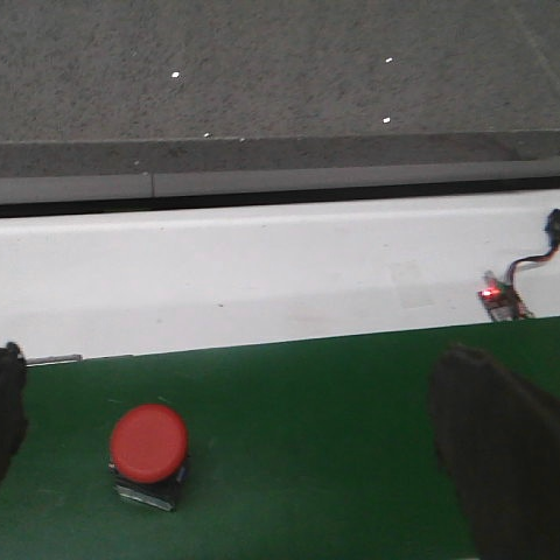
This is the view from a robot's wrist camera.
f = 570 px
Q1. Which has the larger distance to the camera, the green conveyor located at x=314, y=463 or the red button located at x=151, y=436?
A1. The green conveyor.

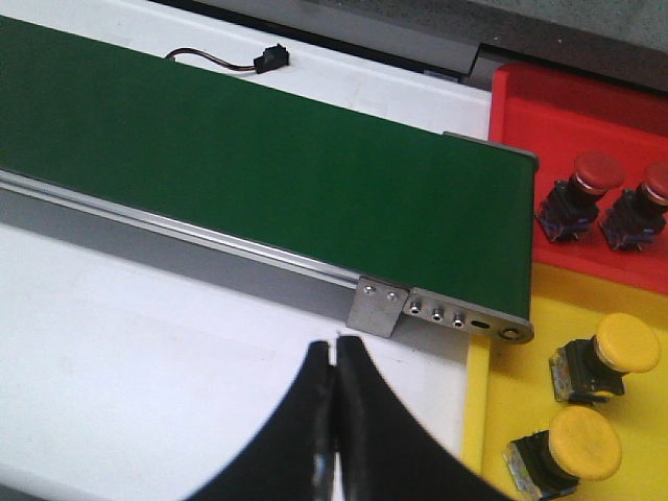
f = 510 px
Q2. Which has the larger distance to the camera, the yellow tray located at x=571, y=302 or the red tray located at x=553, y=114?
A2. The red tray.

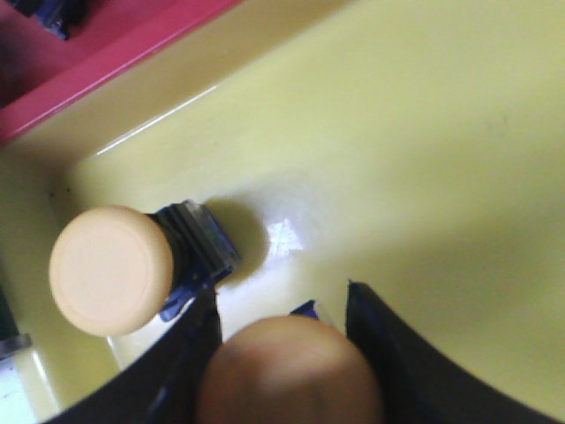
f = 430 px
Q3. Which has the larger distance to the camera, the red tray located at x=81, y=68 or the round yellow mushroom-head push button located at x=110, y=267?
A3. The red tray.

